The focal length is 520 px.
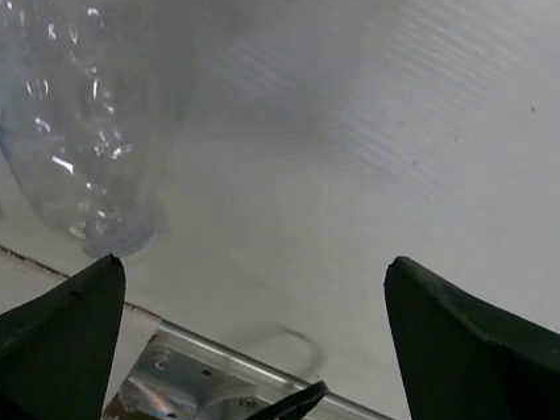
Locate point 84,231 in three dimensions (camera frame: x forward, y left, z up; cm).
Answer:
(27.7, 10.5, -1.1)

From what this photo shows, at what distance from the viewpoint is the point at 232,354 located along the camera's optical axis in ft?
1.064

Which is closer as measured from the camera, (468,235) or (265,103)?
(265,103)

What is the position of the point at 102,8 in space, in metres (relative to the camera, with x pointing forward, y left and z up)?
(0.202, 0.071, 0.081)

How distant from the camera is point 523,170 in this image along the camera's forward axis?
22.7 centimetres

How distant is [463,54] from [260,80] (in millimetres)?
81

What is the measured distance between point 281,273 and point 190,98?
108 millimetres

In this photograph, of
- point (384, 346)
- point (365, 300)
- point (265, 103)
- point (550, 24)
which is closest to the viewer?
point (550, 24)

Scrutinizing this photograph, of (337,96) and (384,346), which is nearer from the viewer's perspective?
(337,96)

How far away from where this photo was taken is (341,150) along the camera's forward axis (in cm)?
23.1

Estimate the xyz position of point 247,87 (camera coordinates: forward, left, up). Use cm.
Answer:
(21.7, 1.4, 5.2)

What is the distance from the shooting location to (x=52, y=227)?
278 millimetres

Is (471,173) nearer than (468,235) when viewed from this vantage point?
Yes

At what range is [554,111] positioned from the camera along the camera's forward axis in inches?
8.24

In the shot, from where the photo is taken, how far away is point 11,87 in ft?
0.749

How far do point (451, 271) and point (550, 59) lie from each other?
0.373 feet

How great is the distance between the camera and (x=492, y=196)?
0.776 feet

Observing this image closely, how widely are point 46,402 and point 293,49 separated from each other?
15.7 cm

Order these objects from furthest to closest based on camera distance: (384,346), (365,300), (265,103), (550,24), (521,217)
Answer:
(384,346) → (365,300) → (521,217) → (265,103) → (550,24)

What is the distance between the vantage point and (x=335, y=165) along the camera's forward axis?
23.5cm

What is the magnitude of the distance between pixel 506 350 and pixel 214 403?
259 millimetres

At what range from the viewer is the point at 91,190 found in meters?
0.259

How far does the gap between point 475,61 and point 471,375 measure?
0.144m
